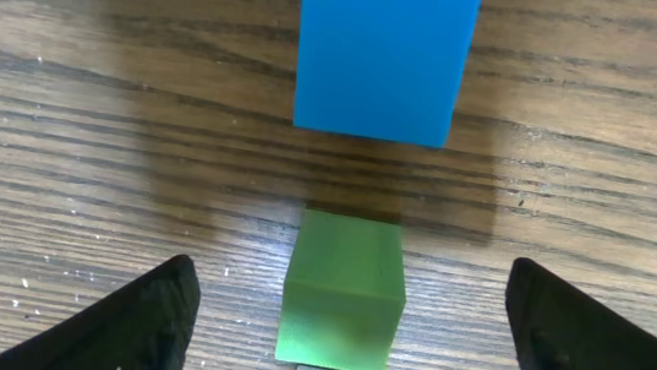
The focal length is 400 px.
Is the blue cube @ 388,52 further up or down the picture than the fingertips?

Up.

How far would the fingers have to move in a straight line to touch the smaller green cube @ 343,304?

Around 1.5 cm.

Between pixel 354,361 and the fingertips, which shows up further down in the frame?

Pixel 354,361.

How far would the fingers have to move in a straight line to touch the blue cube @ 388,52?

Around 5.8 cm.

